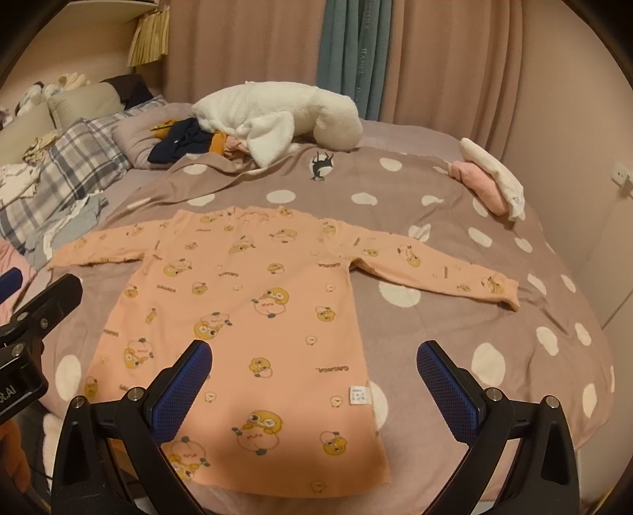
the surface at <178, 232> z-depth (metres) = 0.394
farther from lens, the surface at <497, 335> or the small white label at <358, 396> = surface at <497, 335>
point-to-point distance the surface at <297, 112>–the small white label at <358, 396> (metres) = 0.647
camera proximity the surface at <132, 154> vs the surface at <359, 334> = surface at <359, 334>
